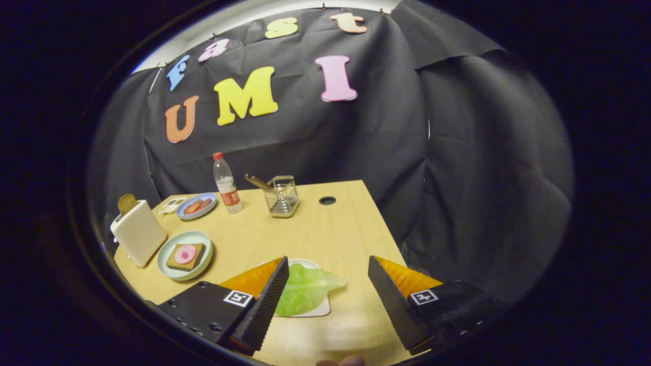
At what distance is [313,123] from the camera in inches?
27.75

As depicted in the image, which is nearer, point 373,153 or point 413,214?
point 373,153

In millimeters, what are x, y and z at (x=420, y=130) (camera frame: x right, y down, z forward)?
(435, -308, 663)

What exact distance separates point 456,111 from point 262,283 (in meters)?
0.760

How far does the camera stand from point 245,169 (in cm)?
77.5

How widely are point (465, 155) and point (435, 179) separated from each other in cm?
23.4

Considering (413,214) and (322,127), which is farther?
(413,214)

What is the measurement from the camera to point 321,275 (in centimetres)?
23.5

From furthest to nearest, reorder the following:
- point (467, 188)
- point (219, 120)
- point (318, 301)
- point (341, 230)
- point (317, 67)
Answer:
point (219, 120) → point (317, 67) → point (467, 188) → point (341, 230) → point (318, 301)

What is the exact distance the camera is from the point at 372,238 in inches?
13.74

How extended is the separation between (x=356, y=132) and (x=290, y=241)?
618 millimetres

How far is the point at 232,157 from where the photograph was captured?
0.745m

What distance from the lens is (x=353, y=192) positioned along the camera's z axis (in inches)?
22.75

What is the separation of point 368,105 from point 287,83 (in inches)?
16.27

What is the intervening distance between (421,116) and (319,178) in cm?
63.2

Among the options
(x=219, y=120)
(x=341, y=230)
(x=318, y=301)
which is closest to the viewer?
(x=318, y=301)

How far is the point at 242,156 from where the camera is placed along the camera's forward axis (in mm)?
747

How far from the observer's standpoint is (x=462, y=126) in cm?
42.2

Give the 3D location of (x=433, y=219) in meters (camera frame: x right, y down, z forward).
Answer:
(0.525, 0.193, 0.704)

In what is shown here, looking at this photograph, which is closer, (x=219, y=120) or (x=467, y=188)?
(x=467, y=188)

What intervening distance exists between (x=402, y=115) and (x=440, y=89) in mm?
262

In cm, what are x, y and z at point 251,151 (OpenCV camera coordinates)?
(-39.7, -20.1, 74.2)

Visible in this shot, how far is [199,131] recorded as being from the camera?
0.664m
